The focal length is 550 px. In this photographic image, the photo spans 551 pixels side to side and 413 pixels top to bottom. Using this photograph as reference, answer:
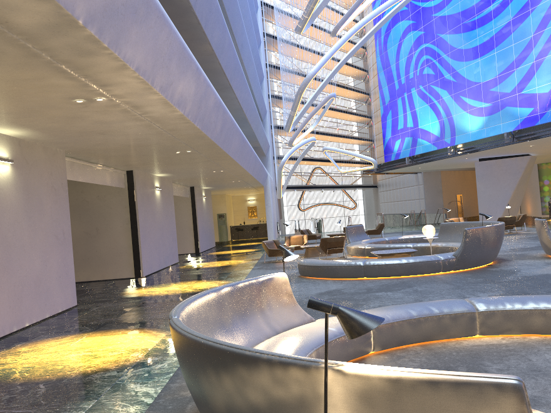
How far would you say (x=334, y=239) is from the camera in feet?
59.8

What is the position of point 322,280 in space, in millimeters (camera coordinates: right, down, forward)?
(1114, 1758, 13228)

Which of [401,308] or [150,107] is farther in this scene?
[150,107]

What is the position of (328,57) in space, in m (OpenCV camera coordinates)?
(2.44, -6.88, 25.65)

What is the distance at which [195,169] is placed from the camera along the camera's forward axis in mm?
19334

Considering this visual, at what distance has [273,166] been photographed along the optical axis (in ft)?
145

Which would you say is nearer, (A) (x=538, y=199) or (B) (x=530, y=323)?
(B) (x=530, y=323)

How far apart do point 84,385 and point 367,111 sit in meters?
58.2

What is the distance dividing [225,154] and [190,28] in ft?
11.5

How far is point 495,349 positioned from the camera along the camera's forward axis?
598 cm

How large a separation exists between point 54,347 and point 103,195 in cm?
1029

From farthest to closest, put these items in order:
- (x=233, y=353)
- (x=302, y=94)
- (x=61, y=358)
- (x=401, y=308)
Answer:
1. (x=302, y=94)
2. (x=61, y=358)
3. (x=401, y=308)
4. (x=233, y=353)

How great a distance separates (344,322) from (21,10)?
3801 millimetres

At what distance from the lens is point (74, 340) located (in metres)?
8.46

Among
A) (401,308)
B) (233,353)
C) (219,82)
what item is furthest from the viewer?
(219,82)

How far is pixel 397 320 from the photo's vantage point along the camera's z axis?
246 inches

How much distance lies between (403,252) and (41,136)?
9147mm

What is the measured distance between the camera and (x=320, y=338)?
550 centimetres

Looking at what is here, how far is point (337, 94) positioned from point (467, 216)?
1935 centimetres

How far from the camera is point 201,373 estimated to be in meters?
3.17

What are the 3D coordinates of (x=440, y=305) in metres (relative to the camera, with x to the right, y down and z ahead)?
(1.96, 1.18, 6.57)

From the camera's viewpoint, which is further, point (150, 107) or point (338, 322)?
point (150, 107)

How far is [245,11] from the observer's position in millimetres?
26853
